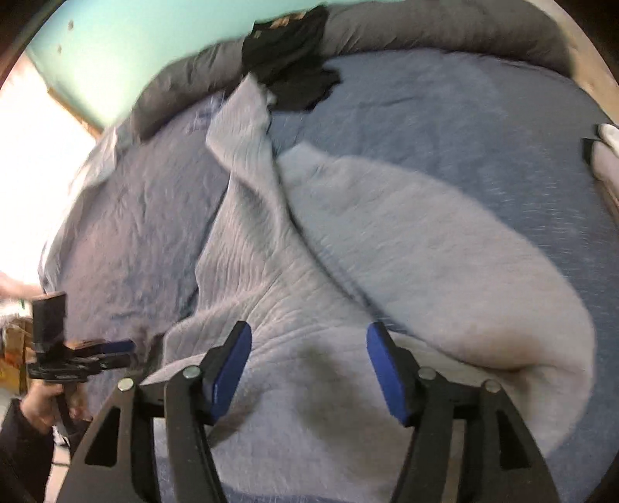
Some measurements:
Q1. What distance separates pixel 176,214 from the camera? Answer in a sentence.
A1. I'd estimate 385 mm.

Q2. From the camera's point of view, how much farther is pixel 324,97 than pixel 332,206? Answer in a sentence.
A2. Depth difference is 118 mm.

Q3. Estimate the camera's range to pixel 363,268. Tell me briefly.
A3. Somewhere near 232 mm.

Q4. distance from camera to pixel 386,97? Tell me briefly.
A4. 341 mm or so.

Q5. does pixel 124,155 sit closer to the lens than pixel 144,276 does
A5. no

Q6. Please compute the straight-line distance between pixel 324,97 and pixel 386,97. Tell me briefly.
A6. Best guess: 127 mm.

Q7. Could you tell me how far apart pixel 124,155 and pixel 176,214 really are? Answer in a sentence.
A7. That's roughly 943 mm.

